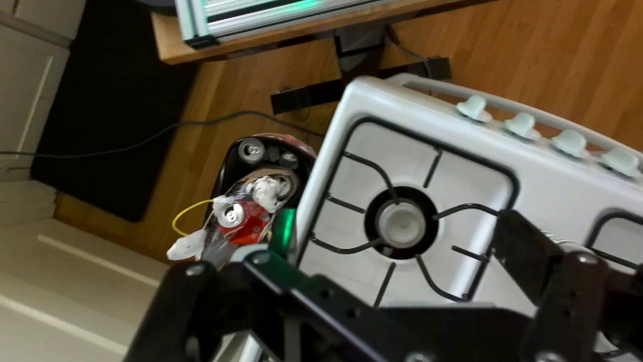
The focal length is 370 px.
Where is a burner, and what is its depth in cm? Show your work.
Pixel: (400, 222)
Edges: (364, 222), (438, 222)
Apparent size = 438 − 364 = 74 px
True size ≈ 9.9 cm
Depth = focal length × true size ÷ apparent size = 370 × 9.9 ÷ 74 = 49.5 cm
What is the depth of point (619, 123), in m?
1.331
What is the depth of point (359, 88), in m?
0.489
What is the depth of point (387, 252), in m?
0.508
